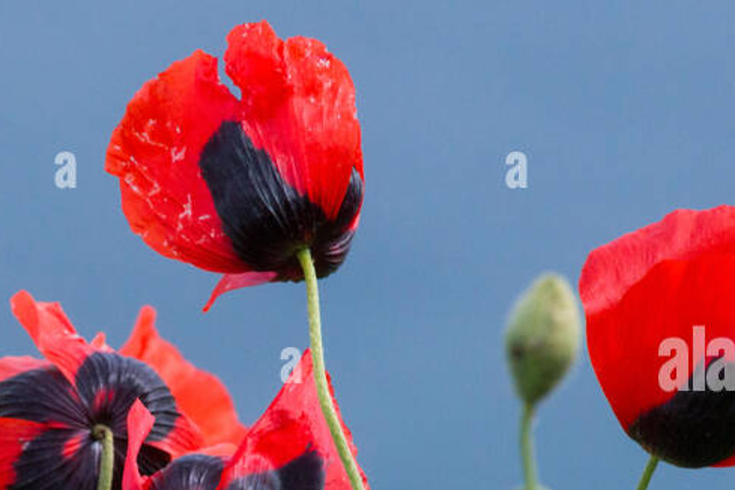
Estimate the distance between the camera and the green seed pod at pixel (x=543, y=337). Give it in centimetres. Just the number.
60.0
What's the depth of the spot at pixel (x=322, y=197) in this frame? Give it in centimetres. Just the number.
51.7
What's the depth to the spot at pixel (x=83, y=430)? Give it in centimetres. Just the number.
53.9
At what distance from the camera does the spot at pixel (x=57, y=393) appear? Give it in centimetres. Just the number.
53.9
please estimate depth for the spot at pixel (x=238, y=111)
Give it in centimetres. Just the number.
52.1
